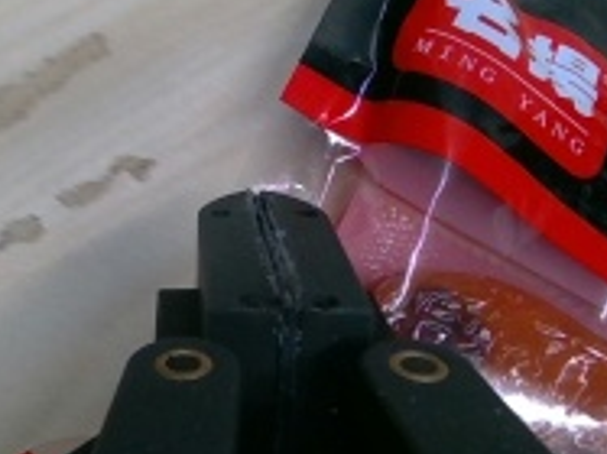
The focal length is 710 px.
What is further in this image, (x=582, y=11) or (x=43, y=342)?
(x=582, y=11)

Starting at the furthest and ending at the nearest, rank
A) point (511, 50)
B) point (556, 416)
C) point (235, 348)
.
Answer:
point (511, 50), point (556, 416), point (235, 348)

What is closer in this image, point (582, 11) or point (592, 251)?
point (592, 251)

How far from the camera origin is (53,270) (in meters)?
0.122

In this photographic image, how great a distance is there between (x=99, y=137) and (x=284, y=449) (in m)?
0.075

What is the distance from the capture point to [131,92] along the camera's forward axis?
0.439 feet

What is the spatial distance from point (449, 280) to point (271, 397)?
4.3 centimetres

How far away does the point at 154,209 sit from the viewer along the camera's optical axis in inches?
5.05

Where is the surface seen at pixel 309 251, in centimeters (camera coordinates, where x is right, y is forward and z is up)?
(0.0, 8.9, -0.3)

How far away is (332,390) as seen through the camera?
8.0cm

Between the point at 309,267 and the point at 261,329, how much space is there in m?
0.012

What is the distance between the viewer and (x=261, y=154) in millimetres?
135

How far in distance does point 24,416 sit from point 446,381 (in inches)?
3.03

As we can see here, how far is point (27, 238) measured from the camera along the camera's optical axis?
12.3cm

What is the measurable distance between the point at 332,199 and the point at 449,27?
34mm

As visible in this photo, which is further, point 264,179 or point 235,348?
point 264,179

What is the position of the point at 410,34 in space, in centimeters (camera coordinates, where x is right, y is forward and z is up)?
(1.7, 11.6, 3.1)

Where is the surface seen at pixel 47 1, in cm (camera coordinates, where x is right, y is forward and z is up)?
(-5.2, 13.6, 4.6)

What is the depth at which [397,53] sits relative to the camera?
11.5 cm

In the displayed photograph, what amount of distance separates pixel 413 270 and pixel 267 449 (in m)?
0.042

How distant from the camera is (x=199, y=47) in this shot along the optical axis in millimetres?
139

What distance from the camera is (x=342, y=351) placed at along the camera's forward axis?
7.9 centimetres

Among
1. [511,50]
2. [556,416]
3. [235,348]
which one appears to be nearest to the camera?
[235,348]
